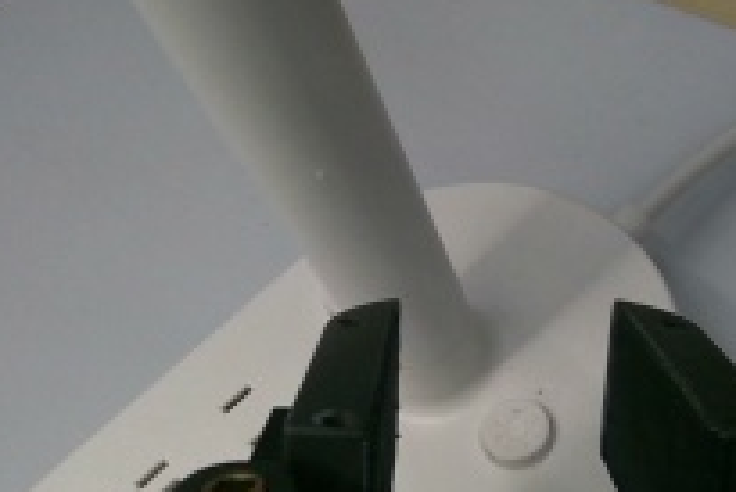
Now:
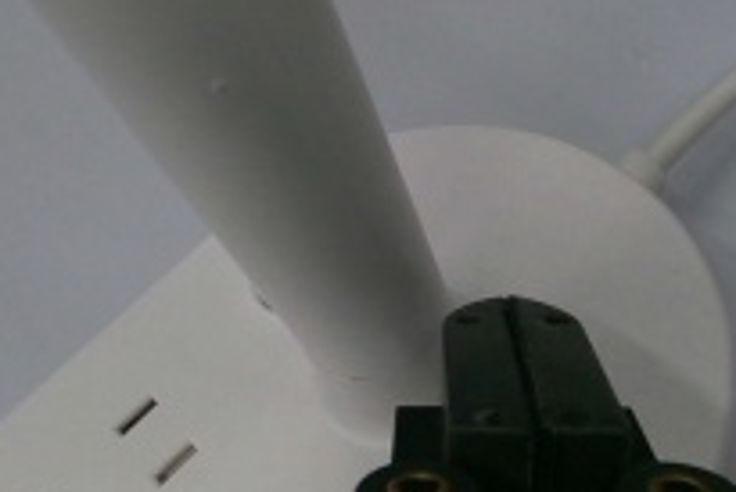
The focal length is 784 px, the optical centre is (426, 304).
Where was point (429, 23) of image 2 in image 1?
[472, 92]
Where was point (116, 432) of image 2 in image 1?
[221, 410]
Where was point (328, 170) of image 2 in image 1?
[385, 225]
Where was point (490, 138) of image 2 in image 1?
[511, 193]
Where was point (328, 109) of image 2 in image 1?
[386, 188]
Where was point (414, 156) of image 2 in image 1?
[452, 206]
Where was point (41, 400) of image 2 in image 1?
[165, 386]
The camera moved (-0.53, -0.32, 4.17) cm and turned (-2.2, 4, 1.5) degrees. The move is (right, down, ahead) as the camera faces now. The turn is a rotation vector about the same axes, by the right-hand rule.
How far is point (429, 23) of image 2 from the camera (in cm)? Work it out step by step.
In image 1: (472, 92)
Lens distortion: small
With the camera's turn undone = (472, 92) rotated by (2.2, -4, -1.5) degrees = (411, 59)
Disparity in y = 59 - 23 = 36 px
Pixels from centre = 59 - 304 = -245 px
Depth = (focal length × move down - pixels from centre × move ahead) / disparity = (784 × (-0.32) - (-245) × 4.17) / 36 = (-250.88 - (-1021.65)) / 36 = 770.77 / 36 = 21.4 cm
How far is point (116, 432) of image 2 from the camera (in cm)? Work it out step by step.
In image 1: (221, 410)
Lens distortion: small
With the camera's turn undone = (221, 410) rotated by (2.2, -4, -1.5) degrees = (165, 388)
Disparity in x = 165 - 116 = 49 px
Pixels from centre = 165 - 426 = -261 px
Depth = (focal length × move right - pixels from centre × move ahead) / disparity = (784 × (-0.53) - (-261) × 4.17) / 49 = (-415.52 - (-1088.37)) / 49 = 672.85 / 49 = 13.7 cm
